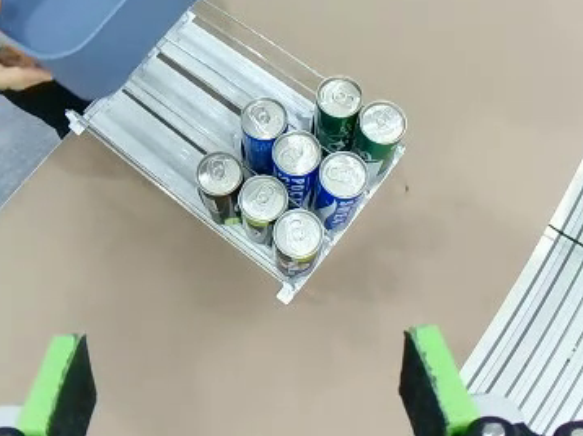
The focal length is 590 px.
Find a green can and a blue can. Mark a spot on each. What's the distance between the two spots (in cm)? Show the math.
Green can: at (337, 98), depth ≈ 62.9 cm
Blue can: at (341, 174), depth ≈ 59.6 cm
Gap across the image ≈ 8.2 cm
Depth gap = 62.9 − 59.6 = 3.3 cm
Distance = √(gap across the image² + depth gap²) = √(8.2² + 3.3²) = 8.8 cm
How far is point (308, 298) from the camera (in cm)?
69.0
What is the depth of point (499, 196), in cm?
72.7
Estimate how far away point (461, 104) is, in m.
0.776
